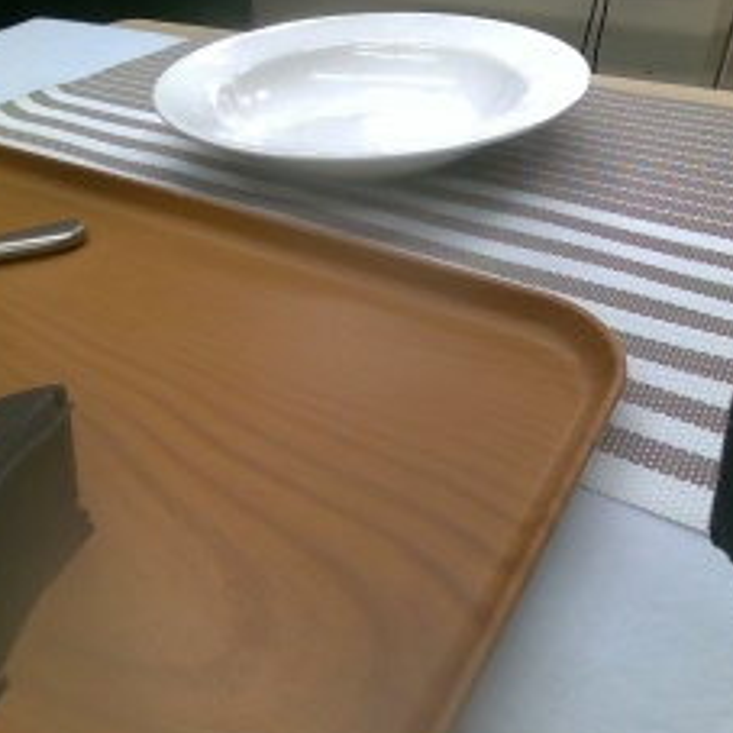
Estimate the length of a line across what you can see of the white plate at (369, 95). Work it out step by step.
Real size ≈ 19.7 cm
Opposite edges: (156, 95), (579, 95)
Size in pixels = 579 − 156 = 423 px
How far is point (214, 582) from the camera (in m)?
0.17
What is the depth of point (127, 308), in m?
0.25
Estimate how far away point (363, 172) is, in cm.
29.9
